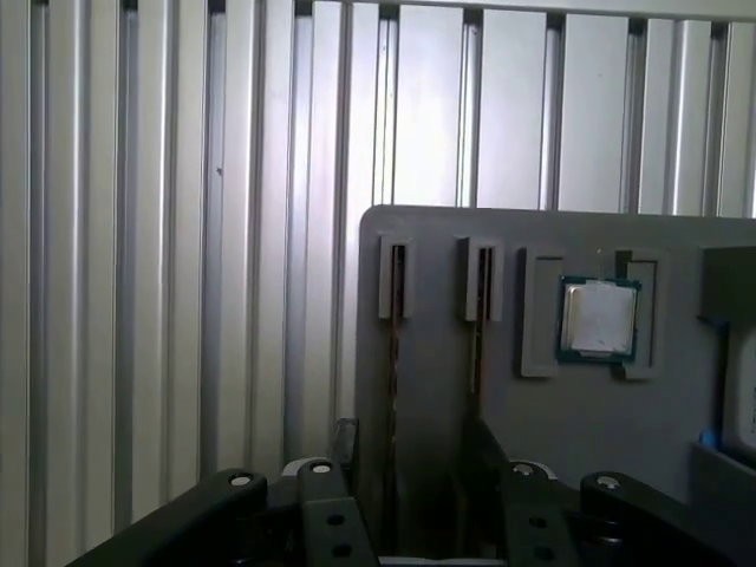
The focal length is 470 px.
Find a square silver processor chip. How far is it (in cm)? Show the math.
Location: (599, 307)
Endpoints: (596, 356), (601, 281)
Apparent size = sqrt((601 - 596)^2 + (356 - 281)^2) = 75 px
Real size ≈ 3.3 cm
Distance = focal length * real size / apparent size = 470 * 3.3 / 75 = 20.7 cm
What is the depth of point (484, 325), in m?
0.206
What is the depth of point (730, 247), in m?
0.199
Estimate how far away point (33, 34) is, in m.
0.214
